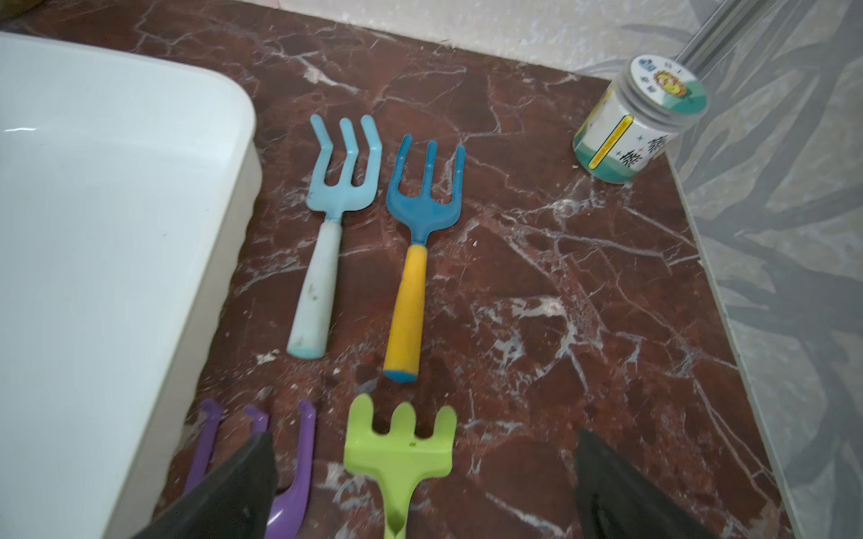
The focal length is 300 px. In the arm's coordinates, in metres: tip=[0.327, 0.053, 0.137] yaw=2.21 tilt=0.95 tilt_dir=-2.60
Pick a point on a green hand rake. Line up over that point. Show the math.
Green hand rake: at (399, 448)
Where the gripper would land: (399, 441)
Error right in the picture ≈ 0.001 m
Error up in the picture ≈ -0.004 m
Picture right, in the arm's axes = (cos(yaw), sin(yaw)) = (cos(2.21), sin(2.21)) = (-0.597, 0.803)
Picture up, in the arm's axes = (-sin(yaw), cos(yaw)) = (-0.803, -0.597)
Move = error right * picture right + error up * picture up = 0.001 * (-0.597, 0.803) + (-0.004) * (-0.803, -0.597) = (0.003, 0.003) m
Target = tip + move = (0.327, 0.053) + (0.003, 0.003) = (0.330, 0.056) m
Distance to move = sqrt(0.003^2 + 0.003^2) = 0.004 m
Lined up before the move (within 0.02 m)? 0.004 < 0.02, so yes
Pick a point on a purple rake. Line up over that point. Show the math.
Purple rake: at (306, 454)
Where the gripper would land: (399, 441)
Error right in the picture ≈ -0.060 m
Error up in the picture ≈ -0.007 m
Picture right, in the arm's axes = (cos(yaw), sin(yaw)) = (cos(2.21), sin(2.21)) = (-0.597, 0.803)
Picture up, in the arm's axes = (-sin(yaw), cos(yaw)) = (-0.803, -0.597)
Move = error right * picture right + error up * picture up = -0.060 * (-0.597, 0.803) + (-0.007) * (-0.803, -0.597) = (0.041, -0.044) m
Target = tip + move = (0.327, 0.053) + (0.041, -0.044) = (0.368, 0.009) m
Distance to move = sqrt(0.041^2 + (-0.044)^2) = 0.060 m
Lined up before the move (within 0.02 m)? 0.060 >= 0.02, so no
